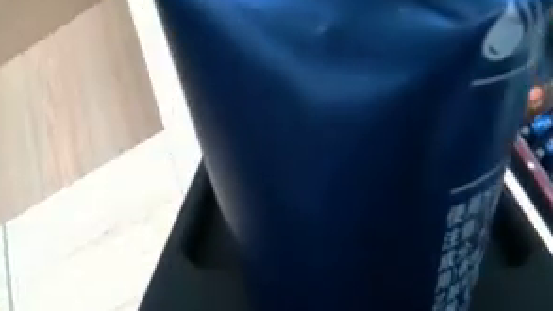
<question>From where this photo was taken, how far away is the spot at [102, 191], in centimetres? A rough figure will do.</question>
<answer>Around 35 centimeters.</answer>
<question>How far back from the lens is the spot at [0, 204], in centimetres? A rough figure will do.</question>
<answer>Around 115 centimeters.</answer>
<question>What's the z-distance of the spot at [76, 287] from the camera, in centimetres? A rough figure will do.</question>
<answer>Around 33 centimeters.</answer>
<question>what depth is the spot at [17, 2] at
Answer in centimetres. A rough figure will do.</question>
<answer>Around 119 centimeters.</answer>
